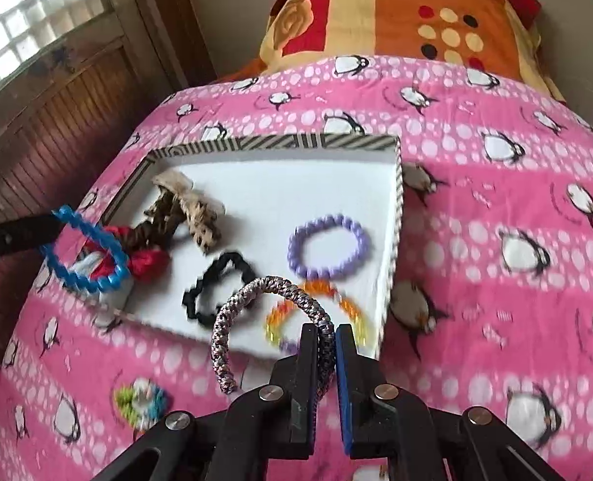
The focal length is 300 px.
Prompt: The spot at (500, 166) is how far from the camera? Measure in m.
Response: ~0.262 m.

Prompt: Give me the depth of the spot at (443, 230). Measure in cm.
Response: ~24.2 cm.

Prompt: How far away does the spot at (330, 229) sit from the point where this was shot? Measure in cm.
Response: ~26.5 cm.

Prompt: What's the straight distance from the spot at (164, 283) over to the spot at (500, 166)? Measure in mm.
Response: ~365 mm.

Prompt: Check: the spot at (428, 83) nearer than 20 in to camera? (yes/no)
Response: Yes.

